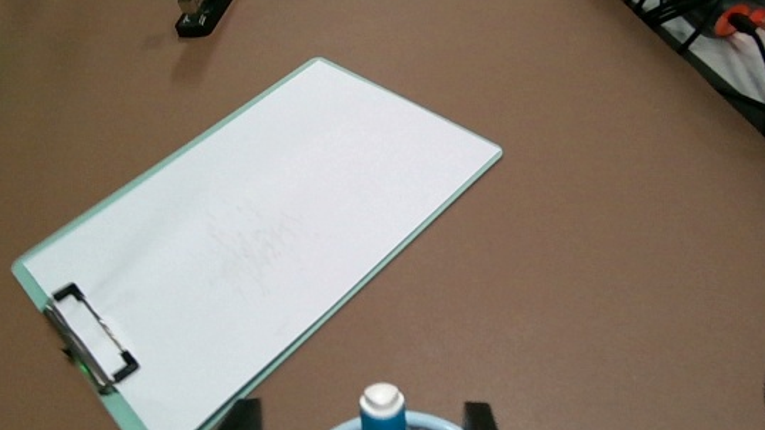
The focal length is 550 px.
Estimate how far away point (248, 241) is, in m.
0.388
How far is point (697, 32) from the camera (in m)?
0.467
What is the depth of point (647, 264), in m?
0.339
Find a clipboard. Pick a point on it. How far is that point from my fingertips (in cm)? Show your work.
Where the fingertips would meet: at (365, 429), depth ≈ 16.4 cm
Clipboard: at (188, 284), depth ≈ 37.1 cm
Ahead = object depth − fingertip depth = 37.1 − 16.4 = 20.7 cm
Right of the fingertips ≈ -13.3 cm
Down from the fingertips ≈ -2.3 cm
Straight-line distance = √(ahead² + right² + down²) = √(20.7² + (-13.3)² + (-2.3)²) = 24.7 cm
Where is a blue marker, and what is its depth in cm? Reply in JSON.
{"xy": [384, 422], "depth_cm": 17.9}
